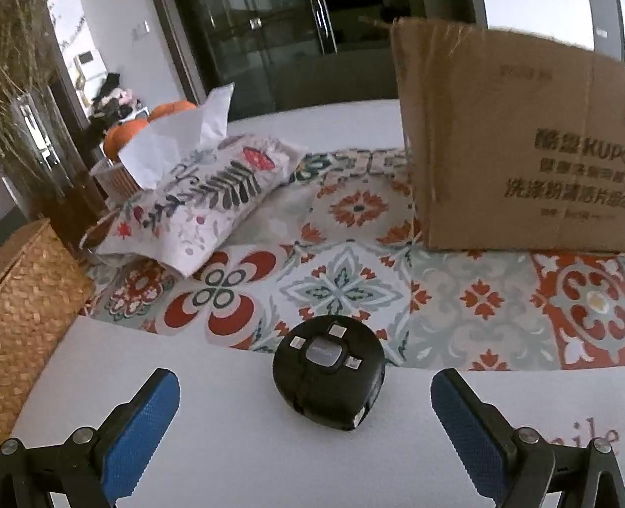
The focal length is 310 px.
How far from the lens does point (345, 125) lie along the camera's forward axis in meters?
0.47

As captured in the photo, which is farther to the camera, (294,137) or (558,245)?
(294,137)

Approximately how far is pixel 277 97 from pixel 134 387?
0.71m

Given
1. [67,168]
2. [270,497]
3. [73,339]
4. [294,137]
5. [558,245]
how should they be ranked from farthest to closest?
[294,137] → [67,168] → [73,339] → [558,245] → [270,497]

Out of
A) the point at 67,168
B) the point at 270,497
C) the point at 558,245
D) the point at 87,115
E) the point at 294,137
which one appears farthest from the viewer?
the point at 87,115

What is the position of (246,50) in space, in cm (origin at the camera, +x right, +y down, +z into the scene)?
(-34.2, -110.5, 136.4)

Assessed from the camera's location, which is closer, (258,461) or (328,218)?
(258,461)

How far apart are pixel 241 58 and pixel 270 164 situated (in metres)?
1.51

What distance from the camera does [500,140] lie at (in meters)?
0.14

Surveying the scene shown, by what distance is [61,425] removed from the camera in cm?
14.6

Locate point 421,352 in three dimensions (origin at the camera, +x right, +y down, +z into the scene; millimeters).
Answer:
(58, 52, 150)

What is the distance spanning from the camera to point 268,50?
1.34 meters

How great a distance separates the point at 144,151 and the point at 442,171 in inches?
9.08

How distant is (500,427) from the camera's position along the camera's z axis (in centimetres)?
6.4

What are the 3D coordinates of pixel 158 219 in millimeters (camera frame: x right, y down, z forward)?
(-122, -30, 224)

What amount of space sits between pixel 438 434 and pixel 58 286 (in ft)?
1.07

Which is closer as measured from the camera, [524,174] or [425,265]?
[524,174]

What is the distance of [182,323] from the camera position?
0.670 ft

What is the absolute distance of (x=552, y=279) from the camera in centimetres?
16.3

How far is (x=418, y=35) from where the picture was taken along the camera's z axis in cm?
11.7

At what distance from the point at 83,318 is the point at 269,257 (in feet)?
0.66

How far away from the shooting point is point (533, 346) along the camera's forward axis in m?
0.13

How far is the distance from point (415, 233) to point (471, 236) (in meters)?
0.05
